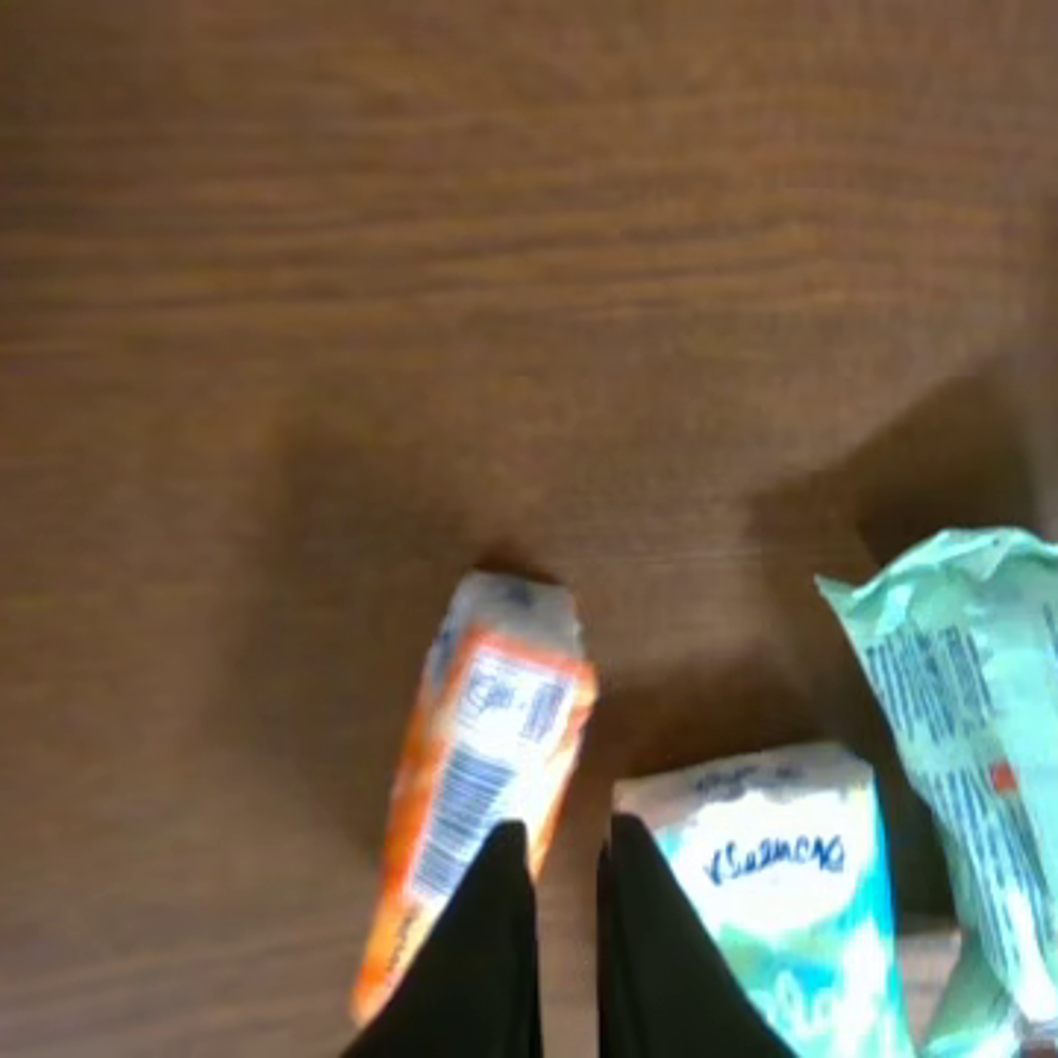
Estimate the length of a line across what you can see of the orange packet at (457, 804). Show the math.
Real size: about 3.0 cm
Opposite edges: (391, 787), (550, 829)
Apparent size = sqrt((550 - 391)^2 + (829 - 787)^2) = 164 px
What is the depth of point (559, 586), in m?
0.209
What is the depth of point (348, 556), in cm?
20.9
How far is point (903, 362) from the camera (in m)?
0.215
